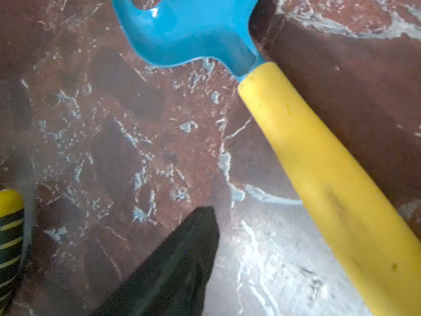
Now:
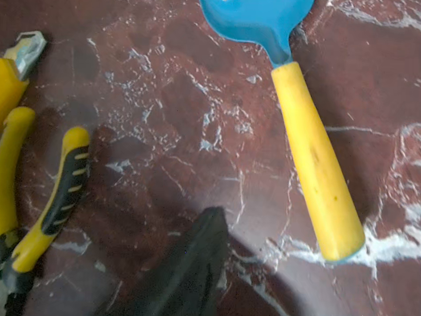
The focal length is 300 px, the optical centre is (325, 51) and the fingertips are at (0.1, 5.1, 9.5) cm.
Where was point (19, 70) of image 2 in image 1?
out of view
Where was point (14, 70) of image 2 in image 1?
out of view
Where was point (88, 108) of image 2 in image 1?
[26, 162]
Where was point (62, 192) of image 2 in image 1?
out of view
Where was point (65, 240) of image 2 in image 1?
[16, 314]
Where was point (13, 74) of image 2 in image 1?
out of view
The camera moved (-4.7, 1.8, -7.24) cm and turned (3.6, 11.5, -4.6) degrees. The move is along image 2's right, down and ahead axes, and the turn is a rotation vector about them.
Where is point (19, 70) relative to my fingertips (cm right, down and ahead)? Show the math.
Match in image 1: out of view, so can't triangulate
Depth ≈ 20.2 cm
Right of the camera = (x - centre x) * depth / focal length = (19 - 325) * 20.2 / 300 = -20.6 cm
Down from the camera = (y - centre y) * depth / focal length = (70 - 51) * 20.2 / 300 = 1.3 cm
Offset = (right, down, depth) - fingertips = (-20.6, 1.3, 20.2) - (0.1, 5.1, 9.5) = (-20.7, -3.8, 10.7) cm
Between the fingers? no
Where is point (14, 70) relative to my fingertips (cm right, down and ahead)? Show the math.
Match in image 1: out of view, so can't triangulate
Depth ≈ 20.1 cm
Right of the camera = (x - centre x) * depth / focal length = (14 - 325) * 20.1 / 300 = -20.8 cm
Down from the camera = (y - centre y) * depth / focal length = (70 - 51) * 20.1 / 300 = 1.3 cm
Offset = (right, down, depth) - fingertips = (-20.8, 1.3, 20.1) - (0.1, 5.1, 9.5) = (-20.9, -3.8, 10.6) cm
Between the fingers? no
